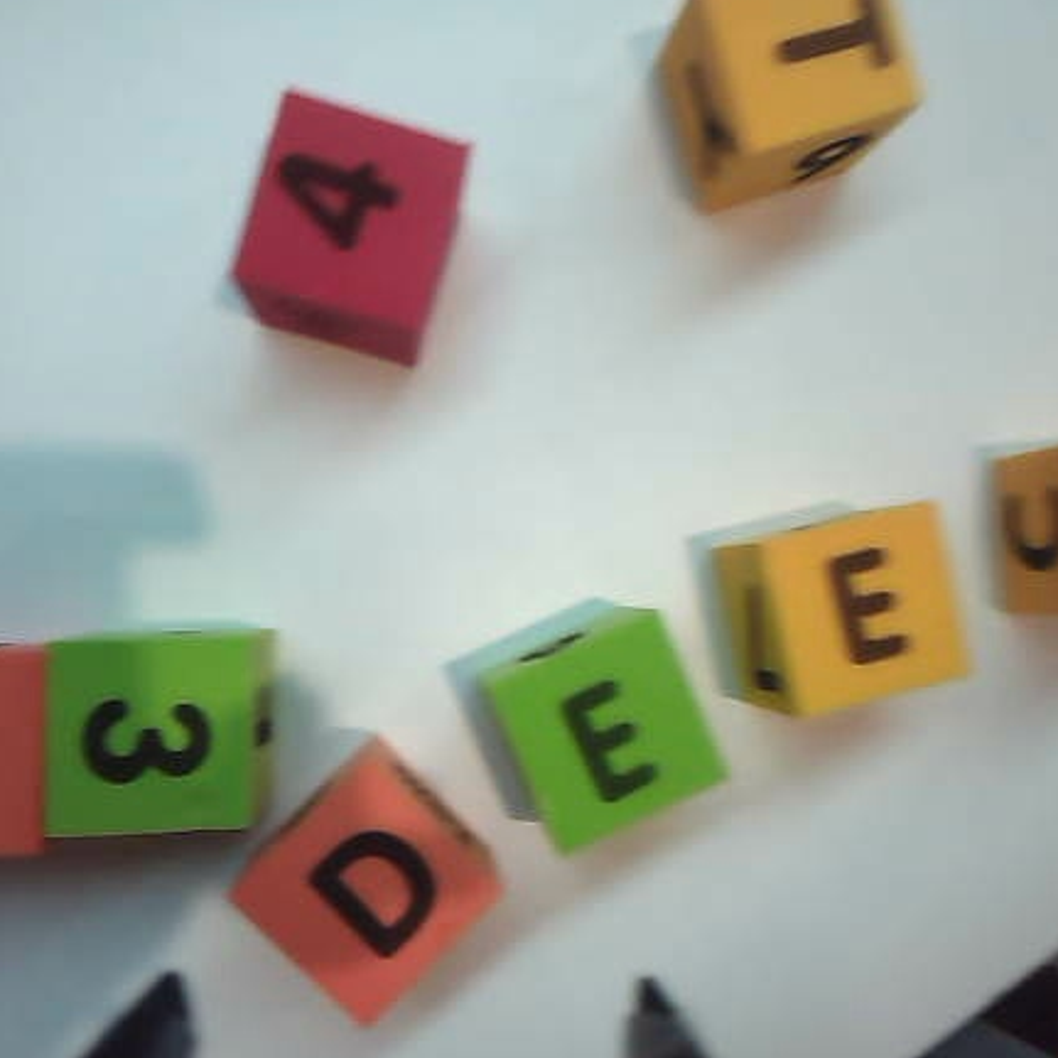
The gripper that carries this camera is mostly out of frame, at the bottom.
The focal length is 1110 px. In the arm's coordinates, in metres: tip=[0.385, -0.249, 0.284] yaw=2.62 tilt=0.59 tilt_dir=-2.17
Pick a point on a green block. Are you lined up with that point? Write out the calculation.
Green block: at (160, 718)
Going straight down, the gripper lands at: (438, 764)
Error right in the picture: about -0.070 m
Error up in the picture: about 0.015 m
Picture right, in the arm's axes = (cos(yaw), sin(yaw)) = (cos(2.62), sin(2.62)) = (-0.867, 0.498)
Picture up, in the arm's axes = (-sin(yaw), cos(yaw)) = (-0.498, -0.867)
Move = error right * picture right + error up * picture up = -0.070 * (-0.867, 0.498) + 0.015 * (-0.498, -0.867) = (0.053, -0.048) m
New position = tip + move = (0.385, -0.249) + (0.053, -0.048) = (0.438, -0.297) m
Length of the move = sqrt(0.053^2 + (-0.048)^2) = 0.072 m
Lined up (within 0.02 m)? 0.072 >= 0.02, so no
